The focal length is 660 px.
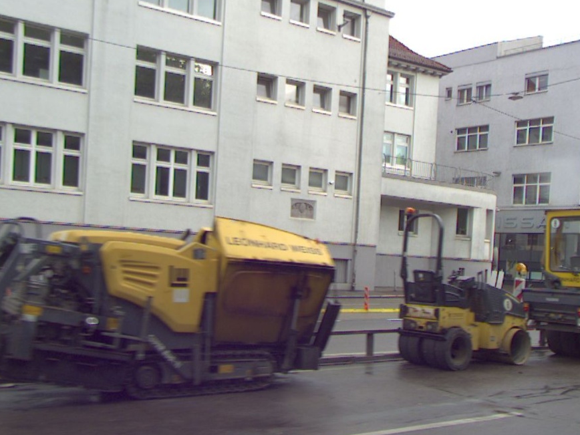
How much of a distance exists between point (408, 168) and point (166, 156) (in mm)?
19835

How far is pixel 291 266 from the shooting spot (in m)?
8.06

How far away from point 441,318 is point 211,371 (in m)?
4.19

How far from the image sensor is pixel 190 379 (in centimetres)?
754

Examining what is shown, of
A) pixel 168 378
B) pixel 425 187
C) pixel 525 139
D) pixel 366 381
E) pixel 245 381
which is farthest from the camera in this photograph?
pixel 525 139

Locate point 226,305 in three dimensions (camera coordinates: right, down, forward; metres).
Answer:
(-0.78, 1.02, 7.82)

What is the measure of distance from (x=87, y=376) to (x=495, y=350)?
707cm

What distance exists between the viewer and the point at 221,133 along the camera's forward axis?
2901cm

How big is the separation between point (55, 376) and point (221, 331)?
82.7 inches

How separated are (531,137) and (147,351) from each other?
47163 mm

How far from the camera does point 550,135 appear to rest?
1908 inches

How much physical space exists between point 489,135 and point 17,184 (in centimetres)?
3796

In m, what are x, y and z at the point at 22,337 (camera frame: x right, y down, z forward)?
(-2.69, 1.16, 6.40)

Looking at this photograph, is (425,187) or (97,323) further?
(425,187)

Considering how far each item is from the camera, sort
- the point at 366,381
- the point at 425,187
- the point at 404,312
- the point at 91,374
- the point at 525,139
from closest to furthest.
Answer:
the point at 91,374
the point at 366,381
the point at 404,312
the point at 425,187
the point at 525,139

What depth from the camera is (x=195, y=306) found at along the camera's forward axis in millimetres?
7591

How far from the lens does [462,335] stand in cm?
1030

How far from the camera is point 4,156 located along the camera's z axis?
24.1m

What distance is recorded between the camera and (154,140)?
27.6m

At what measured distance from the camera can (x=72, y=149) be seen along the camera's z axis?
2564 cm

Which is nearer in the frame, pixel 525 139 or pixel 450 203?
pixel 450 203

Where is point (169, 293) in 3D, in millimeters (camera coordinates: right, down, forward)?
(-1367, 824, 7318)

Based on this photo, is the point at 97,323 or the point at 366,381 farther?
the point at 366,381
